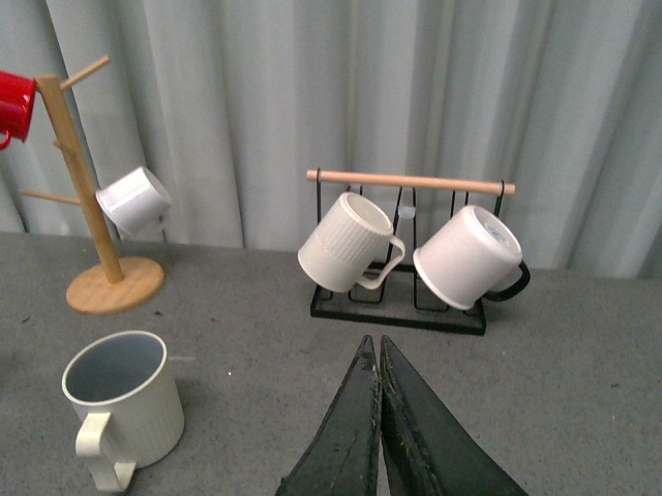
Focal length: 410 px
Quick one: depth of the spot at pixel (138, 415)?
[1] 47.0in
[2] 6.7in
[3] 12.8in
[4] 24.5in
[3]
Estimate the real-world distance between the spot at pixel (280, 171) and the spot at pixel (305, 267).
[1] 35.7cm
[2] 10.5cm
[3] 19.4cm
[3]
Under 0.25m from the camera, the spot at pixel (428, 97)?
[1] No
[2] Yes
[1]
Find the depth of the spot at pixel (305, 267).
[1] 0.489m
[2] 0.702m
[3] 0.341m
[1]
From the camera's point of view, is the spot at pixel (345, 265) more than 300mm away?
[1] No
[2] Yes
[2]
